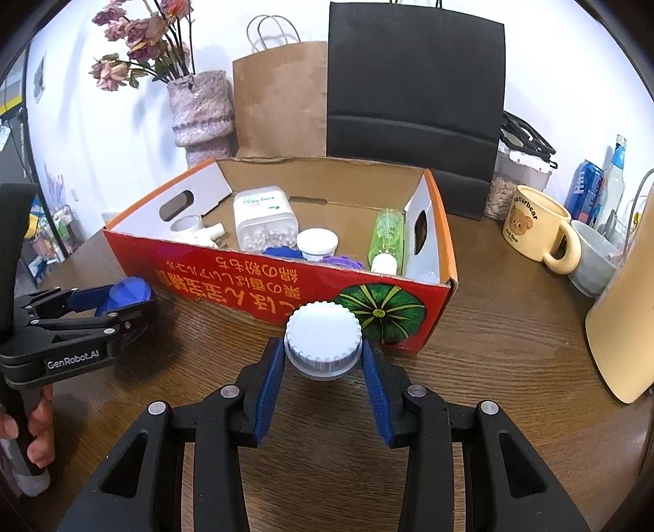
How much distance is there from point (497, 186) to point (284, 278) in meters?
0.350

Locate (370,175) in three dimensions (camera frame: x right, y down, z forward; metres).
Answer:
(0.061, -0.132, 0.305)

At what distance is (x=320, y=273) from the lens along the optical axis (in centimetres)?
13.6

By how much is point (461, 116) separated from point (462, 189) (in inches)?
4.30

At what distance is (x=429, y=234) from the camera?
18.8 cm

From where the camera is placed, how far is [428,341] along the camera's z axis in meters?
0.174

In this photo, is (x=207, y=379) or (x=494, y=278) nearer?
(x=207, y=379)

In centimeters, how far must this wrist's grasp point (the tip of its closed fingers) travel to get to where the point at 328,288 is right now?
3.3

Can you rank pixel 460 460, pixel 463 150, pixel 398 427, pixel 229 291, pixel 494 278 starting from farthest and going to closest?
pixel 463 150
pixel 494 278
pixel 229 291
pixel 460 460
pixel 398 427

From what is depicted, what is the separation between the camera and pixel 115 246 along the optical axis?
0.197 meters

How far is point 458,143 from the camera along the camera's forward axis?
0.891 feet

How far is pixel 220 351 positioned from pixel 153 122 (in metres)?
0.710

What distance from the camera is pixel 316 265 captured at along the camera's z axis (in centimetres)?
13.3

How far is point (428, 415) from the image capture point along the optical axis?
0.063 metres

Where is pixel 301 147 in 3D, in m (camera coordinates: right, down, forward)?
(-0.036, -0.217, 0.380)

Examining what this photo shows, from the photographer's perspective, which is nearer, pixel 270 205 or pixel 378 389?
pixel 378 389

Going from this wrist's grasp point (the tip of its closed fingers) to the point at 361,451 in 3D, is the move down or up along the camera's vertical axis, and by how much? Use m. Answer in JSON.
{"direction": "down", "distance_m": 0.063}

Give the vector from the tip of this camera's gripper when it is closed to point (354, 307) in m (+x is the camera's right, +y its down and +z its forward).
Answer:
(0.017, -0.018, 0.019)

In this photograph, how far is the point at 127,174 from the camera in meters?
0.639

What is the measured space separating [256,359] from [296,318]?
6.7cm

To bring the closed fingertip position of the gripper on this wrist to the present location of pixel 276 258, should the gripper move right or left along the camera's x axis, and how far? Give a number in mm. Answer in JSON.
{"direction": "left", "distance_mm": 27}

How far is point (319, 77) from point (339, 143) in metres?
0.128

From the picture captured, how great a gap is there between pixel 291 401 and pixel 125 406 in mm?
130

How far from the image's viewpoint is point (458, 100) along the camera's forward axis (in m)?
0.234

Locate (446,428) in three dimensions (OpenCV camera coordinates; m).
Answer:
(0.036, 0.043, 0.056)

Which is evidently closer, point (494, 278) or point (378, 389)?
point (378, 389)

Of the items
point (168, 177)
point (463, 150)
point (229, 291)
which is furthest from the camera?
point (168, 177)
